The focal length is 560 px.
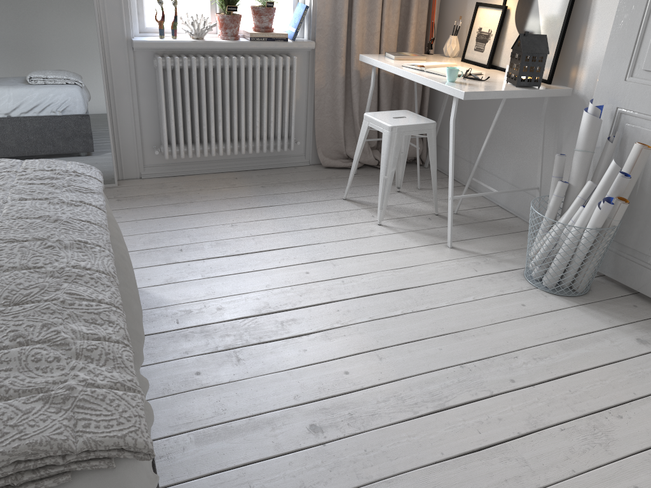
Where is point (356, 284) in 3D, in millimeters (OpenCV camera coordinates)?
(138, 189, 2479)

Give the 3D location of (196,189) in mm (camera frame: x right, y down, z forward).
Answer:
(-772, -314, 3383)

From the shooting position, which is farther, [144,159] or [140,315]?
[144,159]

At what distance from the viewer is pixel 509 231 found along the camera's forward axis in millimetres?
3091

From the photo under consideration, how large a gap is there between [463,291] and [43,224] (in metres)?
1.70

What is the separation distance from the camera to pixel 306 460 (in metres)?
1.59

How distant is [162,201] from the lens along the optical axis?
3.19 m

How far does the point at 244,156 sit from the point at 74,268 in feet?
8.21

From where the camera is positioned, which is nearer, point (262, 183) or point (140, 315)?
point (140, 315)

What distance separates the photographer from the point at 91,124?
318 centimetres

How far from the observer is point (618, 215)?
231 centimetres

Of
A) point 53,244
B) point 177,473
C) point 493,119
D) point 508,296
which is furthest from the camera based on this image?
point 493,119

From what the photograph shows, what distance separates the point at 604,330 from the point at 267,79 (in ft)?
7.60

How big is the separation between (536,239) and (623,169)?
471 millimetres

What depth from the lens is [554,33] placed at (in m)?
2.80

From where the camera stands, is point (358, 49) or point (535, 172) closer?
point (535, 172)

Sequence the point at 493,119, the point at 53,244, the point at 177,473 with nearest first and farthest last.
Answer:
the point at 53,244 < the point at 177,473 < the point at 493,119

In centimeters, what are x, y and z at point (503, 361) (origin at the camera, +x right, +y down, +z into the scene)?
(65, 43, 205)

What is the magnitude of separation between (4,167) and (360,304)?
4.56 feet

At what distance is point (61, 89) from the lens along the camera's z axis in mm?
3064

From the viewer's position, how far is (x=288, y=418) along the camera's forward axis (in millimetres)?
1735

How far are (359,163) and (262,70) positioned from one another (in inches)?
35.8

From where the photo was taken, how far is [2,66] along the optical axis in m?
2.92
